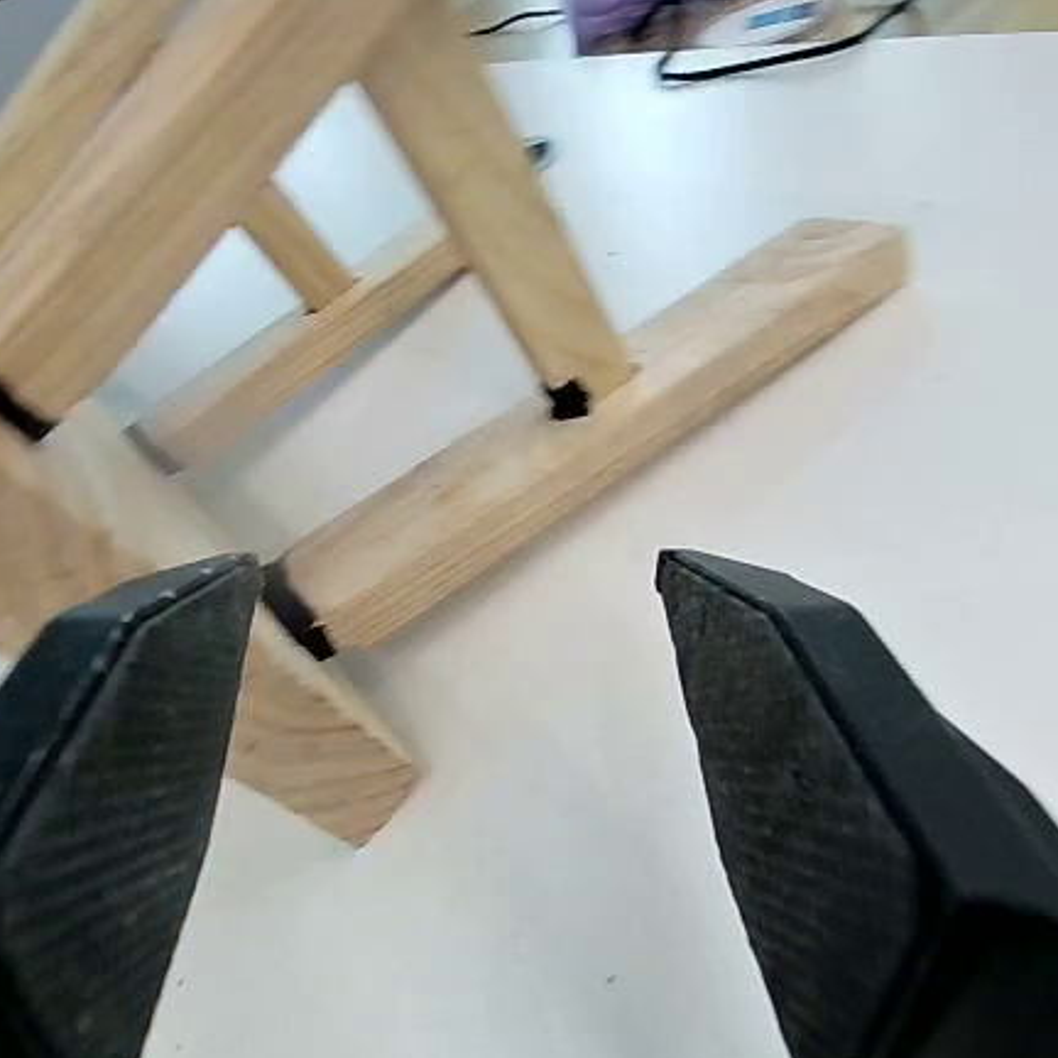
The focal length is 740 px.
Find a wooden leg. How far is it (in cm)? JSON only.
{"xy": [427, 84], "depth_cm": 15.6}
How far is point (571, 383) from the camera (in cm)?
21.0
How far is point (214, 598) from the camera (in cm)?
8.8
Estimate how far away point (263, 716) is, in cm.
15.3
